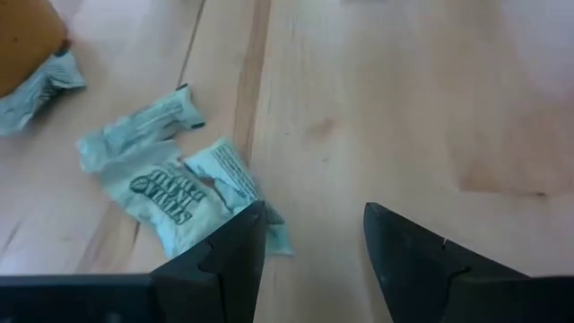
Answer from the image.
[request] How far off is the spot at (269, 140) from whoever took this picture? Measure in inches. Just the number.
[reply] 5
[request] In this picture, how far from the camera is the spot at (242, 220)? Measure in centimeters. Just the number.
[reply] 9
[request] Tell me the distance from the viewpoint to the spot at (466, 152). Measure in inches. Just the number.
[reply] 5
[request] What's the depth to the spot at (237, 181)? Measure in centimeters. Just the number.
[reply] 12
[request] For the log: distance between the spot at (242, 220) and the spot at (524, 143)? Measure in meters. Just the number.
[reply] 0.13
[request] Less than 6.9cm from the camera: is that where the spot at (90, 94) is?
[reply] no
